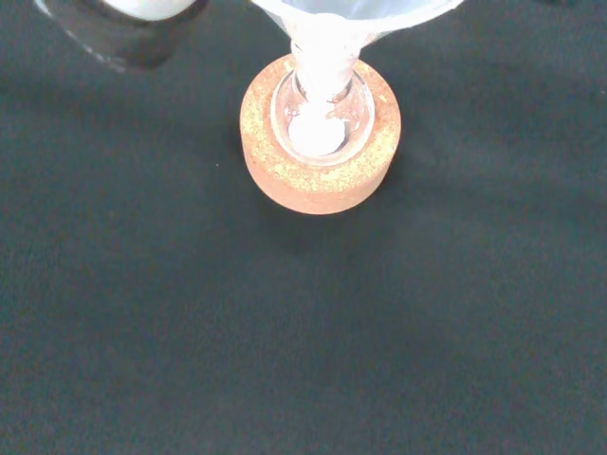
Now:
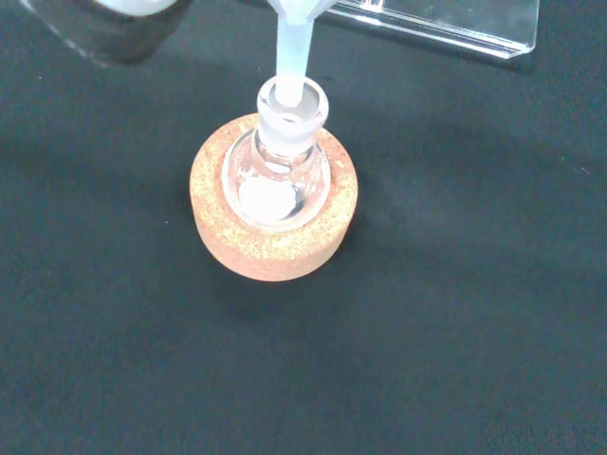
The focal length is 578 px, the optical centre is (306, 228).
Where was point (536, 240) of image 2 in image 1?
[577, 173]
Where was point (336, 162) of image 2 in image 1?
[379, 97]
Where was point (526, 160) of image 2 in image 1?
[568, 95]
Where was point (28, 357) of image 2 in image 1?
[97, 289]
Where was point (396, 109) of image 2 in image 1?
[437, 47]
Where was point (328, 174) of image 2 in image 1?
[372, 109]
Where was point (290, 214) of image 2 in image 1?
[338, 148]
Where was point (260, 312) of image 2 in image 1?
[309, 246]
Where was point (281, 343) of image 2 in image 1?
[330, 275]
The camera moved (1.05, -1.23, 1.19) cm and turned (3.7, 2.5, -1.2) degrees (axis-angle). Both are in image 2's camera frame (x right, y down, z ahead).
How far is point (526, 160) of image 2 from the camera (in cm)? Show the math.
Same point in image 1: (568, 95)
Lens distortion: small
With the camera's turn undone = (568, 95) rotated by (-3.7, -2.5, 1.2) degrees = (537, 141)
Parallax in y = 141 − 160 = -19 px
Pixels from centre = 141 − 228 = -87 px
Depth = (focal length × move down − pixels from centre × move ahead) / parallax = (578 × (-1.23) − (-87) × 1.19) / (-19) = (-710.94 − (-103.53)) / (-19) = -607.41 / (-19) = 32.0 cm
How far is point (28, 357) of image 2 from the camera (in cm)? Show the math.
Same point in image 1: (97, 289)
Lens distortion: small
With the camera's turn undone = (97, 289) rotated by (-3.7, -2.5, 1.2) degrees = (64, 324)
Parallax in x = 64 − 28 = 36 px
Pixels from centre = 64 − 306 = -242 px
Depth = (focal length × move right − pixels from centre × move ahead) / parallax = (578 × 1.05 − (-242) × 1.19) / 36 = (606.9 − (-287.98)) / 36 = 894.88 / 36 = 24.9 cm
